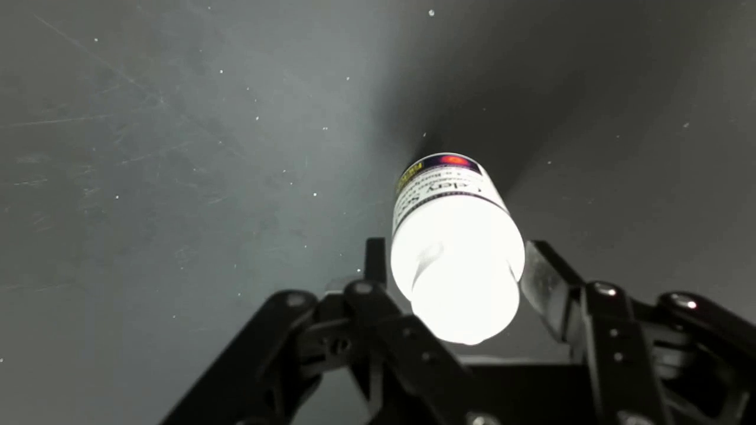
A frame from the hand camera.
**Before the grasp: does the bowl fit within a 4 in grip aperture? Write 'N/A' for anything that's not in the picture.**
N/A

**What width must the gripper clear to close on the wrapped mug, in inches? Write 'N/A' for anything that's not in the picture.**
N/A

